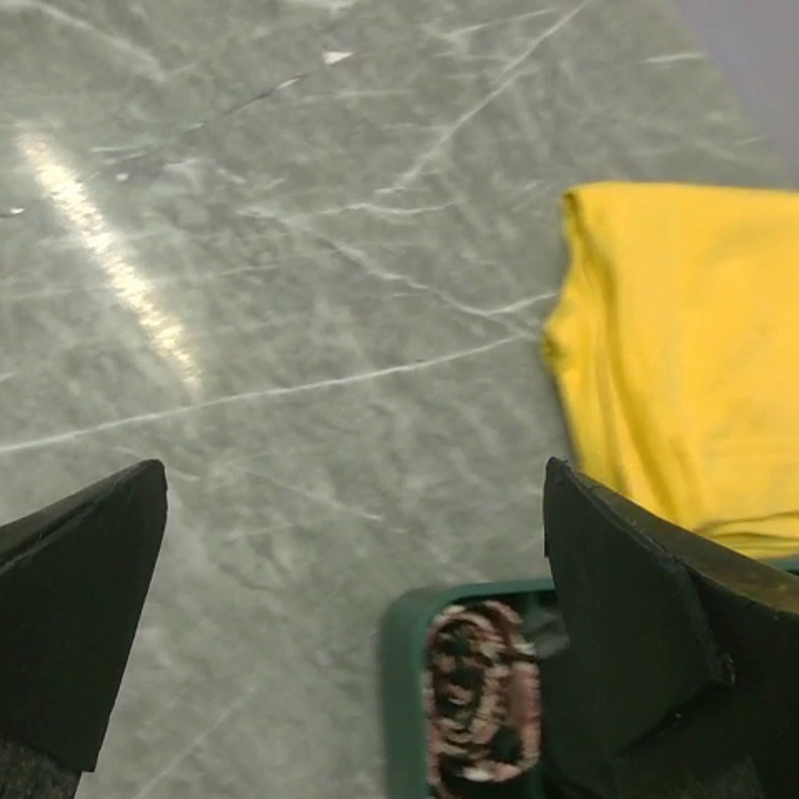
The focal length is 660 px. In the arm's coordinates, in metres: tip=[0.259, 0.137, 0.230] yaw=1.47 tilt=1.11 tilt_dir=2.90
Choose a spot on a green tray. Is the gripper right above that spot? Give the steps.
Green tray: pixel (403, 625)
Spot straight below the gripper: (259, 513)
Error right in the picture ~ 0.065 m
Error up in the picture ~ -0.054 m
Picture right, in the arm's axes = (cos(yaw), sin(yaw)) = (cos(1.47), sin(1.47)) = (0.101, 0.995)
Picture up, in the arm's axes = (-sin(yaw), cos(yaw)) = (-0.995, 0.101)
Move = error right * picture right + error up * picture up = 0.065 * (0.101, 0.995) + (-0.054) * (-0.995, 0.101) = (0.060, 0.059) m
Goal = tip + move = (0.259, 0.137) + (0.060, 0.059) = (0.319, 0.196) m
Length of the move = sqrt(0.060**2 + 0.059**2) = 0.084 m
Lined up (within 0.02 m)? 0.084 >= 0.02, so no
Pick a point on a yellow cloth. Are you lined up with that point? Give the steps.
Yellow cloth: pixel (711, 350)
Spot straight below the gripper: (259, 513)
Error right in the picture ~ 0.291 m
Error up in the picture ~ 0.109 m
Picture right, in the arm's axes = (cos(yaw), sin(yaw)) = (cos(1.47), sin(1.47)) = (0.101, 0.995)
Picture up, in the arm's axes = (-sin(yaw), cos(yaw)) = (-0.995, 0.101)
Move = error right * picture right + error up * picture up = 0.291 * (0.101, 0.995) + 0.109 * (-0.995, 0.101) = (-0.079, 0.301) m
Goal = tip + move = (0.259, 0.137) + (-0.079, 0.301) = (0.180, 0.438) m
Length of the move = sqrt((-0.079)**2 + 0.301**2) = 0.311 m
Lined up (within 0.02 m)? 0.311 >= 0.02, so no
